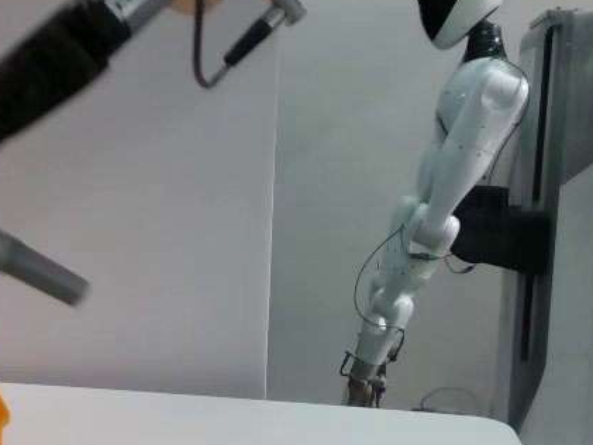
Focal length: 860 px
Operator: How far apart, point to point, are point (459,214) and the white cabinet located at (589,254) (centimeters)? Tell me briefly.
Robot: Point (459,214) and the white cabinet located at (589,254) are 28.1 centimeters apart.
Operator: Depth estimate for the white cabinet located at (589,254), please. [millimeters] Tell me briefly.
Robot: The depth of the white cabinet located at (589,254) is 1898 millimeters.
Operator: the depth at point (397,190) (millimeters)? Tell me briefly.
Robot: The camera sees point (397,190) at a depth of 2784 millimeters.
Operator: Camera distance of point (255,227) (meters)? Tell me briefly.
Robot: Looking through the camera, point (255,227) is about 0.765 meters away.
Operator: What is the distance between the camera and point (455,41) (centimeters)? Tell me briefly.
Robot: Seen from the camera, point (455,41) lies at a depth of 199.6 centimeters.
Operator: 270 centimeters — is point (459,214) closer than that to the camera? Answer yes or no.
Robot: Yes
